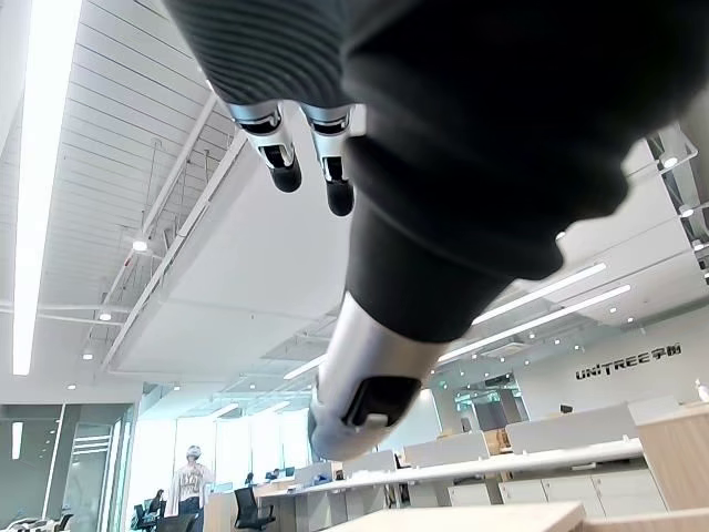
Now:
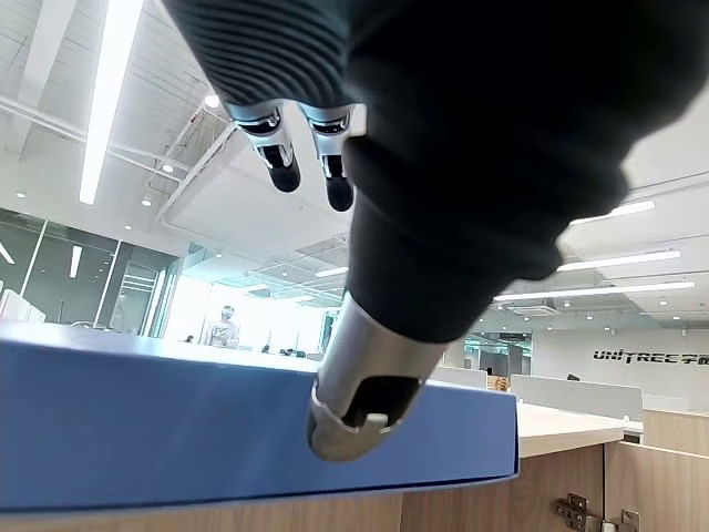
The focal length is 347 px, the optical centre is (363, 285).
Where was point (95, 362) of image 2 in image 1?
out of view
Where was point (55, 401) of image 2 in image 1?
out of view
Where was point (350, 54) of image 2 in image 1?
on the gripper
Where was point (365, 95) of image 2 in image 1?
on the gripper
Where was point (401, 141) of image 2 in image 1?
on the gripper
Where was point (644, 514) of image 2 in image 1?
out of view
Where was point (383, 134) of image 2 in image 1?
on the gripper
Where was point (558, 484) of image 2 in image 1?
out of view
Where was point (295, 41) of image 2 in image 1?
on the gripper
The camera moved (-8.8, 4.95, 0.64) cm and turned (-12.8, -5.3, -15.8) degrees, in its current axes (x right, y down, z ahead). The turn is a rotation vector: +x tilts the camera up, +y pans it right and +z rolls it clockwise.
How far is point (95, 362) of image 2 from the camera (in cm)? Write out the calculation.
Same point in image 1: out of view, so can't triangulate
Depth by eye ≈ 7.7 cm
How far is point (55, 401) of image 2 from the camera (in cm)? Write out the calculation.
Same point in image 1: out of view, so can't triangulate
Depth by eye ≈ 7.7 cm
